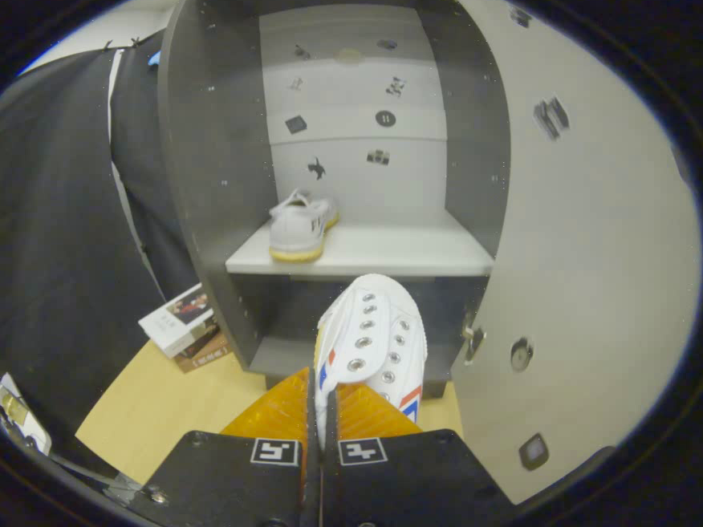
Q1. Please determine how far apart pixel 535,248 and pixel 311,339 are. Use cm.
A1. 39.4

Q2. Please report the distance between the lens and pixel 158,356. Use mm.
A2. 488

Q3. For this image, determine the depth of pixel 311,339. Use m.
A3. 0.449

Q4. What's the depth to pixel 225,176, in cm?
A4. 29.9

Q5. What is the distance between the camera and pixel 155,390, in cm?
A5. 39.1

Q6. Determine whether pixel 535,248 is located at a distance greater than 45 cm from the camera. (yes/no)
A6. no

